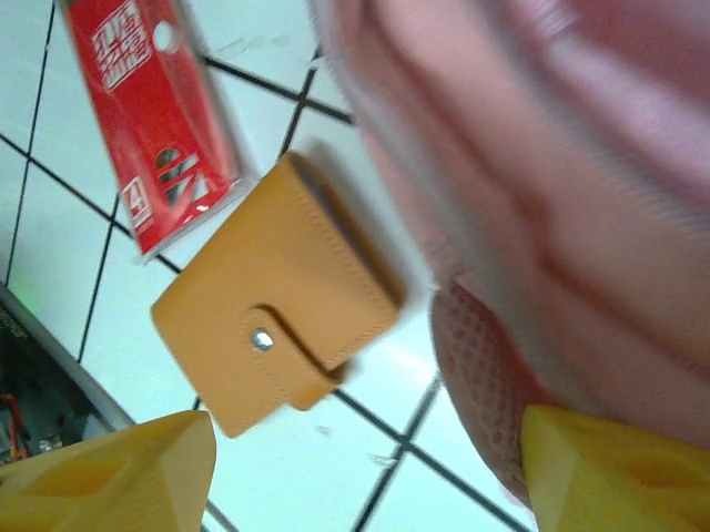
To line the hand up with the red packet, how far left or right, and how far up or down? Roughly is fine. 104 mm to the left, then 52 mm up
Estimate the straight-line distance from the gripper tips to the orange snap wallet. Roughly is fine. 89 mm
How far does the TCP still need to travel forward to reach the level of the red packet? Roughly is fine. 160 mm
